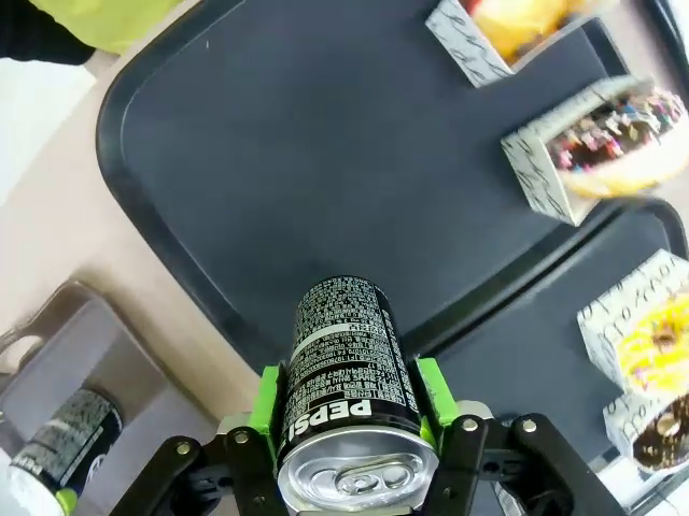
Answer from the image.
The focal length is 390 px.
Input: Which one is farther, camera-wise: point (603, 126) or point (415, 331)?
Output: Point (415, 331)
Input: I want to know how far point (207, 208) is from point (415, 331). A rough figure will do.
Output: 161 millimetres
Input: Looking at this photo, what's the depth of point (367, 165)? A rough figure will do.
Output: 227 millimetres
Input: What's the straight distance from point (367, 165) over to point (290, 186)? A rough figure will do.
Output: 48 millimetres
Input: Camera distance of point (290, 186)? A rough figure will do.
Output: 228 millimetres
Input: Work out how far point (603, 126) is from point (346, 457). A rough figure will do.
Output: 187 millimetres
